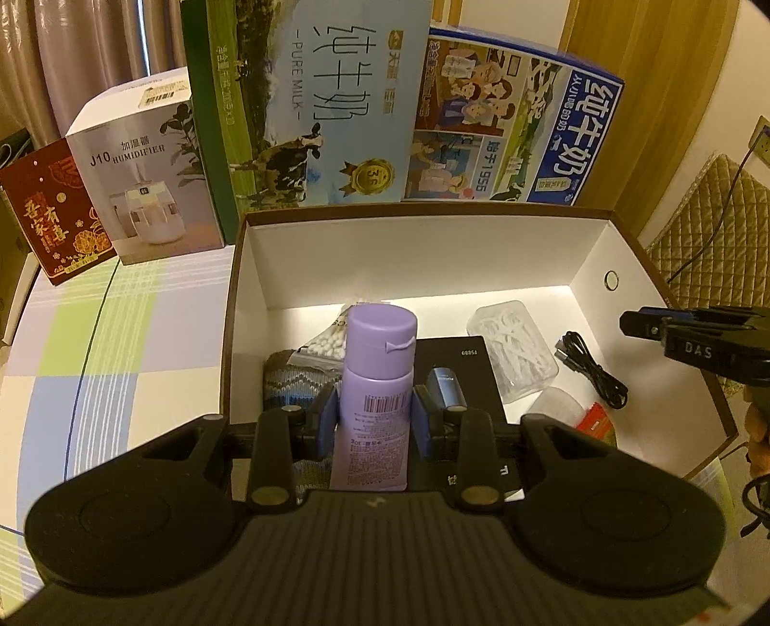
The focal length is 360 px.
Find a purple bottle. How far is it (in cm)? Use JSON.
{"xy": [378, 374], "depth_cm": 13.3}
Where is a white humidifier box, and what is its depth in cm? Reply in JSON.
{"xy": [153, 214], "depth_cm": 31.1}
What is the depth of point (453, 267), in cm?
32.1
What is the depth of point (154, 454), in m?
0.071
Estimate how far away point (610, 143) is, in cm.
51.5
